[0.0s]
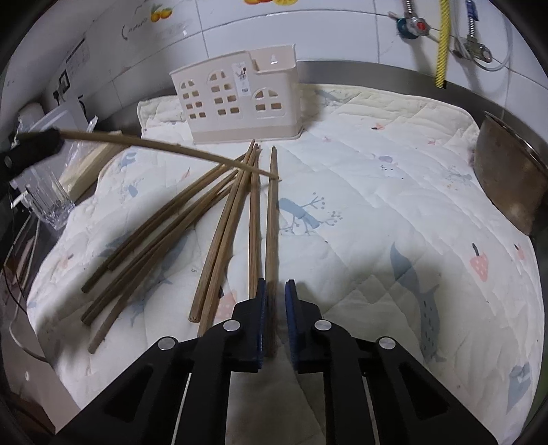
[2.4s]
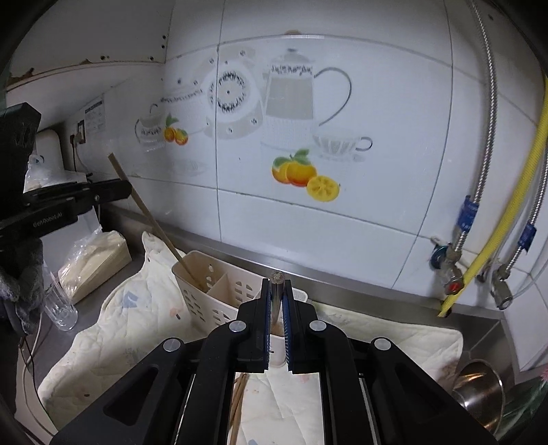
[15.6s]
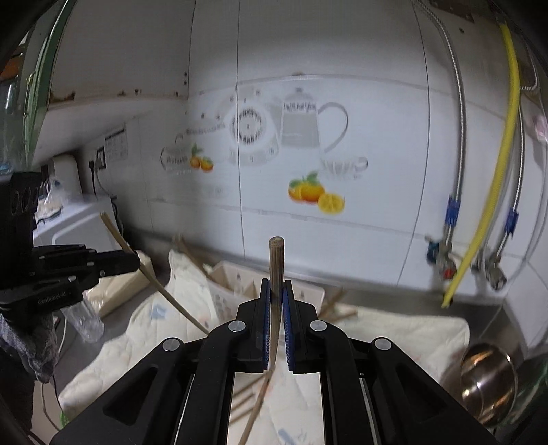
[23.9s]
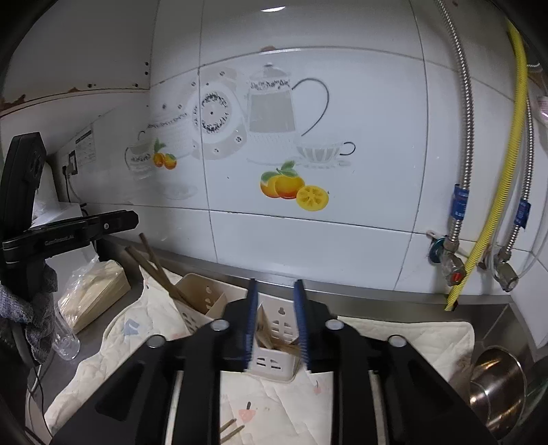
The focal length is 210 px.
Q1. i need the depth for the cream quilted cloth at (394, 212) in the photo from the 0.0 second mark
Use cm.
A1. 16.7 centimeters.

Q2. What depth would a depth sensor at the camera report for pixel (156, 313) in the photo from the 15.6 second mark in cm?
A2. 41.5 centimeters.

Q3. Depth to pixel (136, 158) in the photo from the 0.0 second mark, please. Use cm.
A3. 34.6 centimeters.

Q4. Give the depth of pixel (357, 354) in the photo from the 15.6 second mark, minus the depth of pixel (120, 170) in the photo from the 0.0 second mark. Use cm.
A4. -26.5 centimeters.

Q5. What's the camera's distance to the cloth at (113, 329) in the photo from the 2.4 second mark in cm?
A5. 30.4 centimeters.

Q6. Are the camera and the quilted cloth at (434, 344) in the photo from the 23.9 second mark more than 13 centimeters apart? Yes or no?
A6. Yes.

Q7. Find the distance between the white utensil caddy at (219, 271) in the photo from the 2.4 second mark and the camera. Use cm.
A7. 32.0 centimeters.

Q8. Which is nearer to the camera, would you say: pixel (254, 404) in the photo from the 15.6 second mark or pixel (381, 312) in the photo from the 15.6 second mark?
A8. Pixel (254, 404) in the photo from the 15.6 second mark.

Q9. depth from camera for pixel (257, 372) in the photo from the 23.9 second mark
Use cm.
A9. 28.1 centimeters.

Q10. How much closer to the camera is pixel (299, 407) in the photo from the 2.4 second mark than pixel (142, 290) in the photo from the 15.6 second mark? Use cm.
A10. 27.1 centimeters.

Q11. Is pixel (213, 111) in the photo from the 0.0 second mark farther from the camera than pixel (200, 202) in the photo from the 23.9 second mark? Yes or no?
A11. No.

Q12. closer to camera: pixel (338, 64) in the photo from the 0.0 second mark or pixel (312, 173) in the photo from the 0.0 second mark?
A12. Pixel (312, 173) in the photo from the 0.0 second mark.

